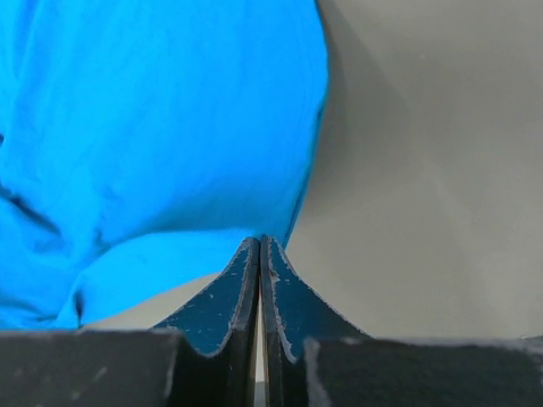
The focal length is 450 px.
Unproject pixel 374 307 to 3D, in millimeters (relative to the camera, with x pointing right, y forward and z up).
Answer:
(64, 279, -64)

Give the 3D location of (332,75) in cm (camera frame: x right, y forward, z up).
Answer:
(3.5, 25.3, 7.4)

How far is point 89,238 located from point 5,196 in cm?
13.7

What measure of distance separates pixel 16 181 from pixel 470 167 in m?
0.417

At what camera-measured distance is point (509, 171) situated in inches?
8.57

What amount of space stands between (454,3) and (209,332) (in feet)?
0.675

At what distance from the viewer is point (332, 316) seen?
0.083m

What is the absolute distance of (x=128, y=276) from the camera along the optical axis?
0.391m

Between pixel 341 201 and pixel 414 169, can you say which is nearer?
pixel 414 169

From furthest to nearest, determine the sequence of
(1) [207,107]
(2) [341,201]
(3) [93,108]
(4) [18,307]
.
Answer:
1. (4) [18,307]
2. (3) [93,108]
3. (1) [207,107]
4. (2) [341,201]

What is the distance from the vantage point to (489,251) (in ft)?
0.767

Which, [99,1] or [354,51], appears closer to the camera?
[354,51]

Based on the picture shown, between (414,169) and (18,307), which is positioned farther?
(18,307)

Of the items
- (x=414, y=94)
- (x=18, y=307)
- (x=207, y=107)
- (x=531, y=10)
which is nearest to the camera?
(x=531, y=10)

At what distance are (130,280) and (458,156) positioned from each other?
0.948ft

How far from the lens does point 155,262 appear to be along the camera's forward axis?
36.6cm

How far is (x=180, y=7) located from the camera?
11.60 inches

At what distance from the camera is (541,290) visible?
0.225 meters

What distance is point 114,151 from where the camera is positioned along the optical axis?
36.7 cm

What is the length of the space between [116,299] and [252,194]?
0.645 ft

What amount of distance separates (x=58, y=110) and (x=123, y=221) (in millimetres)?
118

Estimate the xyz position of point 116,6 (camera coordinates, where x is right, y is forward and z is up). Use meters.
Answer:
(-0.116, 0.325, 0.148)

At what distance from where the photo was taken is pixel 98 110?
1.199 feet
